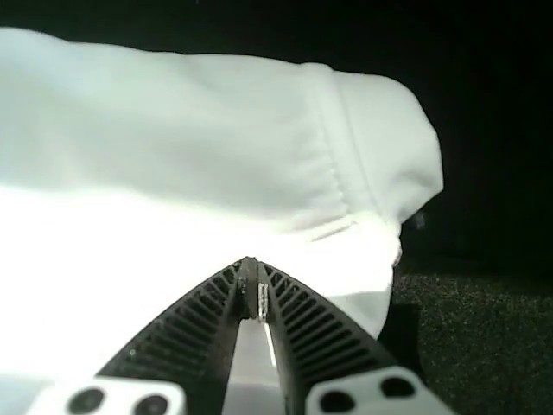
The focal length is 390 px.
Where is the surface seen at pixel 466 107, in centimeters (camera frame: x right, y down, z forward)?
(6.5, -3.2, 13.3)

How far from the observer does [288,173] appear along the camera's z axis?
130mm

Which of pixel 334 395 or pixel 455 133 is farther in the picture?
pixel 455 133

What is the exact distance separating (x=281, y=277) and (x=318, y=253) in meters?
0.019

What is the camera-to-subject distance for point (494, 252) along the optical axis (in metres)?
0.142

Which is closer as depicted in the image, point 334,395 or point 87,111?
point 334,395

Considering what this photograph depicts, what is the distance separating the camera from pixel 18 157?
0.129 meters

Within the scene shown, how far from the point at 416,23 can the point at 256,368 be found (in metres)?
0.128

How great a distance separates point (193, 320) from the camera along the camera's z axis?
9.9 centimetres

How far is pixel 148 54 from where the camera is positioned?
127mm

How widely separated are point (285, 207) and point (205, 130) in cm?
3.7

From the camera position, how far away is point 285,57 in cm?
12.9

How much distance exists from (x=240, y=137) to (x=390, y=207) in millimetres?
55

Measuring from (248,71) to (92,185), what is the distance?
2.50 inches

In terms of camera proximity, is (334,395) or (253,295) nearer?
(334,395)

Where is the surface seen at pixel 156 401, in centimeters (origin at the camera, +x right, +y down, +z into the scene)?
(-2.1, 3.6, 7.2)

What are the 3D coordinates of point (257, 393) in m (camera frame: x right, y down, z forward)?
(-0.005, 0.068, 0.140)

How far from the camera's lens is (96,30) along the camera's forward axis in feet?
0.422

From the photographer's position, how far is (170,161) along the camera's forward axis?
0.426ft

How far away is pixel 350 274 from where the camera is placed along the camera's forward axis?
0.435 ft
